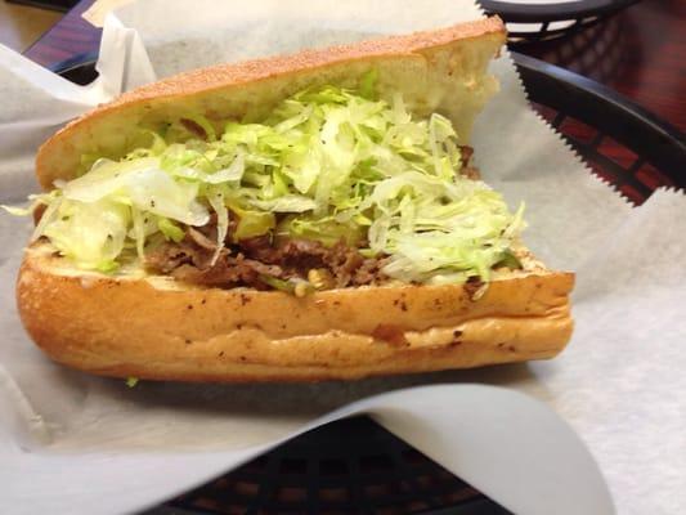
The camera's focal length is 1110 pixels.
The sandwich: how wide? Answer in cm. 10.5 cm
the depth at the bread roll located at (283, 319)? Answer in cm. 35.1 cm
